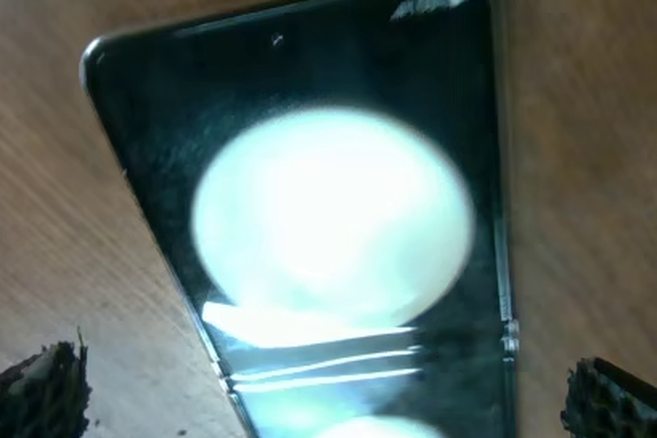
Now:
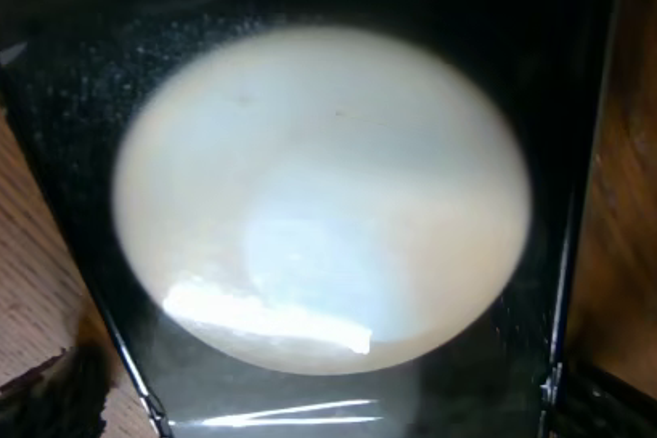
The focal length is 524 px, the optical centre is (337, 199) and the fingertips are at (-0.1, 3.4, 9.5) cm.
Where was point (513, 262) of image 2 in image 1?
[463, 250]
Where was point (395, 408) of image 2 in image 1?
[398, 362]
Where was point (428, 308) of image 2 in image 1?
[409, 286]
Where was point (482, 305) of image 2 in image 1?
[447, 282]
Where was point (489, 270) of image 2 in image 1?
[447, 257]
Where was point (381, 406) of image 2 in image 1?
[387, 360]
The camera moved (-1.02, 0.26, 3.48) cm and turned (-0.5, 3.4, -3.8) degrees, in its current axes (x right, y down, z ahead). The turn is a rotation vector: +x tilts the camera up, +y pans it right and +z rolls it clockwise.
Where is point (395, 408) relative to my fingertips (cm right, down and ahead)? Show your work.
Same point in image 1: (398, 362)
Lens distortion: small
Corrected for the turn = (398, 362) rotated by (0.5, -3.4, 3.8) degrees = (356, 359)
Parallax in y = 359 - 408 = -49 px
Pixels from centre = 359 - 199 = 160 px
Depth = (focal length * move down - pixels from centre * move ahead) / parallax = (524 * 0.26 - 160 * 3.48) / (-49) = (136.24 - 556.8) / (-49) = -420.56 / (-49) = 8.6 cm
Right of the camera = (x - centre x) * depth / focal length = (395 - 337) * 8.6 / 524 = 1.0 cm
Down from the camera = (y - centre y) * depth / focal length = (408 - 199) * 8.6 / 524 = 3.4 cm
From the fingertips = (right, down, depth) - fingertips = (1.0, 3.4, 8.6) - (-0.1, 3.4, 9.5) = (1.1, 0.0, -0.9) cm
If I closed now, would that point be between the fingertips? yes
